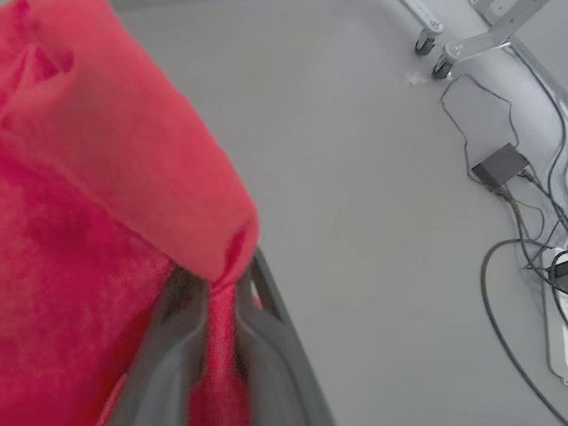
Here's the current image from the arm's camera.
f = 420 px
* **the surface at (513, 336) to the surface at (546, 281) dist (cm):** 9.2
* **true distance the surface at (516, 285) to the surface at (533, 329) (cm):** 5.2
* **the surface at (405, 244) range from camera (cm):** 55.7
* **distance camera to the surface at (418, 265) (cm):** 54.7
